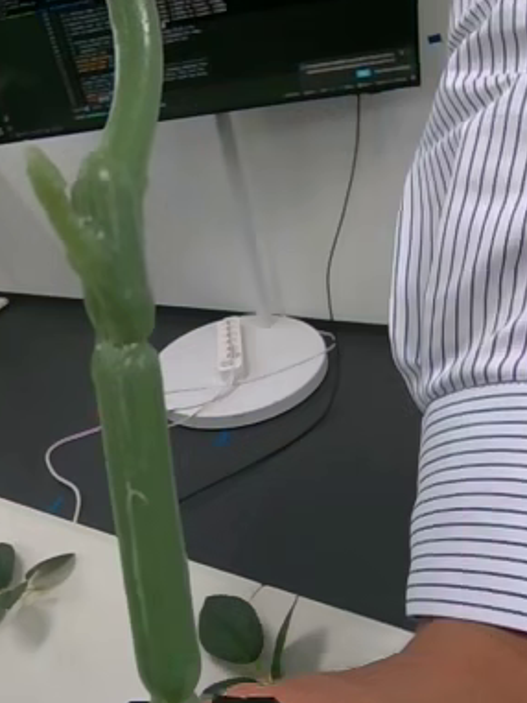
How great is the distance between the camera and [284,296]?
87.75 inches

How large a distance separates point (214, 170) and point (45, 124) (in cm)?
48.7

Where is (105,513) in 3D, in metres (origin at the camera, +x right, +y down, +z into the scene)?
(-0.377, 0.389, 1.703)

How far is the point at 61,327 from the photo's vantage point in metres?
2.560

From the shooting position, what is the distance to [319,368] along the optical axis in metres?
2.011

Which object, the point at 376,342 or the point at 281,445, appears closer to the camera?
the point at 281,445

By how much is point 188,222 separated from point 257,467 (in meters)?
0.826

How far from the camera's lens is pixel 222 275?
2288 millimetres

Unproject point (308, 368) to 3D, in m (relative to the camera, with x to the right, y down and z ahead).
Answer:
(0.120, 0.046, 2.013)

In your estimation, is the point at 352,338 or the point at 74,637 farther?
the point at 352,338

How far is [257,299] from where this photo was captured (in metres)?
2.213

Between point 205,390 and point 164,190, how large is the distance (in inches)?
24.61

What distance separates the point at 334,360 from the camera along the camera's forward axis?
6.899ft

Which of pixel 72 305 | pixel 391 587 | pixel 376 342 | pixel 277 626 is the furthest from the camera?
pixel 72 305

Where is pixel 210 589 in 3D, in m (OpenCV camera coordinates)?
(-0.040, 0.180, 0.543)

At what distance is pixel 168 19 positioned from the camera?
163.1 cm

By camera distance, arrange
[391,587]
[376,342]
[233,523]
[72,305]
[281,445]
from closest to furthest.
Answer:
[391,587], [233,523], [281,445], [376,342], [72,305]

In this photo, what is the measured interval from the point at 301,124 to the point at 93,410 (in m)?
0.980

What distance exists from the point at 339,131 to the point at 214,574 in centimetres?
150.7

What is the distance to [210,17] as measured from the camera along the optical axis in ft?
5.314

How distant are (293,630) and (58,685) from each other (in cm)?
16.9

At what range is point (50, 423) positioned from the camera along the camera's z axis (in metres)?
2.064

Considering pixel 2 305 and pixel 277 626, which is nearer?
pixel 277 626
